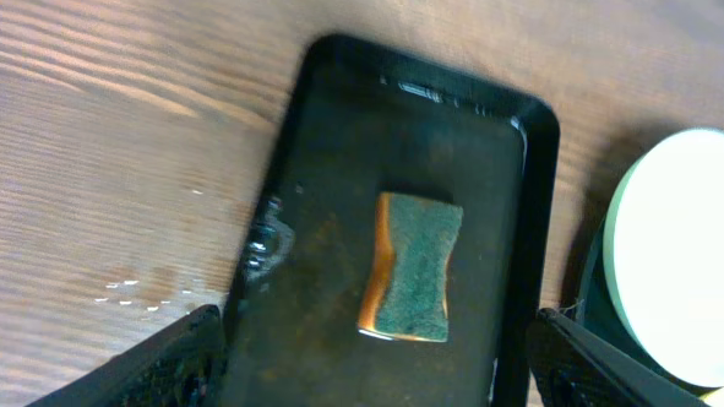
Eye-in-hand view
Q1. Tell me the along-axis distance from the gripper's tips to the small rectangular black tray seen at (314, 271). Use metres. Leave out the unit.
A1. 0.139

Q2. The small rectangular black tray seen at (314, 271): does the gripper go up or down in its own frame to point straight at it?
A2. down

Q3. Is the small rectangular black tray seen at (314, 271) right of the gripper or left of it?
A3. left

